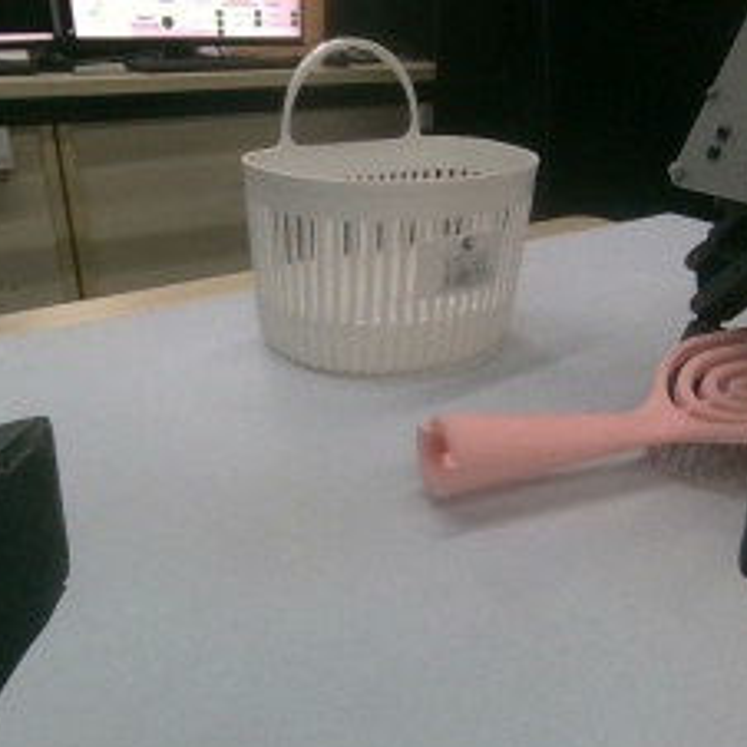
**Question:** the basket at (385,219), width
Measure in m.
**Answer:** 0.143

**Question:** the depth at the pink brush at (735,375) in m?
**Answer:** 0.299

